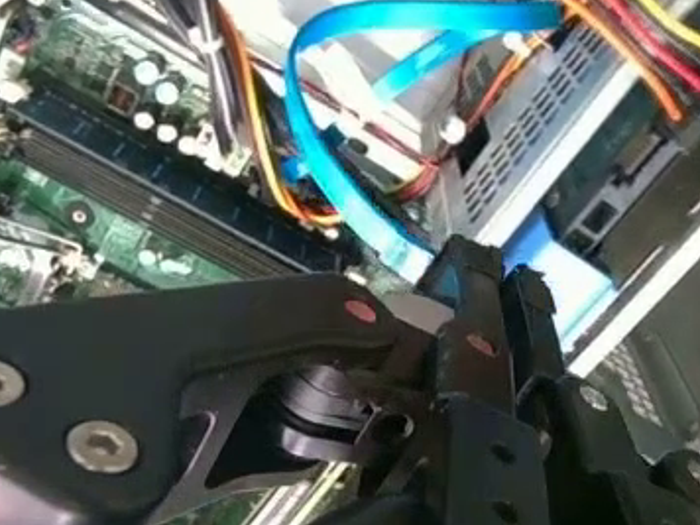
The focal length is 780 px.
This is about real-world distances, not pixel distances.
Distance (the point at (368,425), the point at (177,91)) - 22 cm
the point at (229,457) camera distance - 10 cm
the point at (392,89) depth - 25 cm
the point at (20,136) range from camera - 31 cm
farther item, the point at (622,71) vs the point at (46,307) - the point at (622,71)
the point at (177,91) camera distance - 30 cm
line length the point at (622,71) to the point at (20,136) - 23 cm
